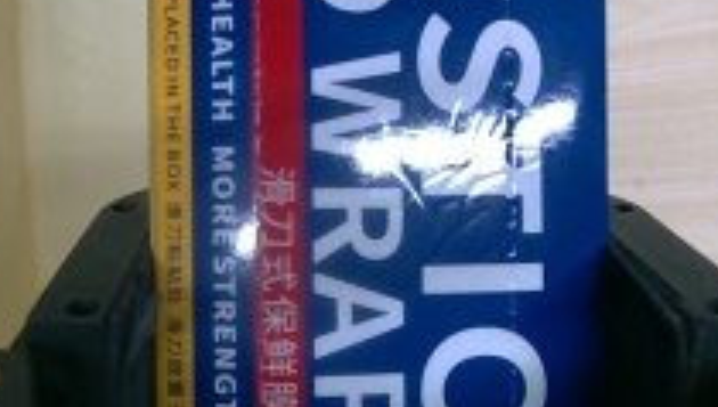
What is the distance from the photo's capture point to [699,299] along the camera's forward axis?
3.08 inches

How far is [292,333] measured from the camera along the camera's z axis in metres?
0.083

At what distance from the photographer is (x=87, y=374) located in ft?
0.228

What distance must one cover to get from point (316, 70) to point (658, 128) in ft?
1.149

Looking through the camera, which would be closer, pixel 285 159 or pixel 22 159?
pixel 285 159

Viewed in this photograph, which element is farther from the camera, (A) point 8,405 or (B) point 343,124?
(B) point 343,124

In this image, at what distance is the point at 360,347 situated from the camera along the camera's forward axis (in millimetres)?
84

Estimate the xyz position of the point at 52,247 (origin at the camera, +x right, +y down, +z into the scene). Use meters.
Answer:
(-0.135, 0.020, 0.316)

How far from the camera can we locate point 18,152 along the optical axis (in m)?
0.297

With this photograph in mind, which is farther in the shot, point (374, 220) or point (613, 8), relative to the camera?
point (613, 8)

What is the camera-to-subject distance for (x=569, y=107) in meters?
0.090

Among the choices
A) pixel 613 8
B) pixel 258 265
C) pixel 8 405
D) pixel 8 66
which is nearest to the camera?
pixel 8 405

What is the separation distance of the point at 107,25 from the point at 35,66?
3.5 centimetres

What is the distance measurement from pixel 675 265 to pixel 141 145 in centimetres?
27.4

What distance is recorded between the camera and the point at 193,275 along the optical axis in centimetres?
8.2

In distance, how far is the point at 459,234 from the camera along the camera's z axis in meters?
0.087

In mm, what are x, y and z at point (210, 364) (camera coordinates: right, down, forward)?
(-17, 18, 82)

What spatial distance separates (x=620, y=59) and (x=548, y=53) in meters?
0.318

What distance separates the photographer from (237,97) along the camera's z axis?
83 mm

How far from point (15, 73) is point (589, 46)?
26.7 cm

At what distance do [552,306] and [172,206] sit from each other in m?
0.045

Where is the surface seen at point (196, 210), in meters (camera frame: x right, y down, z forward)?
(-0.018, 0.001, 0.082)

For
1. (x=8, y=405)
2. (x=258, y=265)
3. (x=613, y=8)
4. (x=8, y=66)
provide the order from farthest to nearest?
(x=613, y=8) → (x=8, y=66) → (x=258, y=265) → (x=8, y=405)
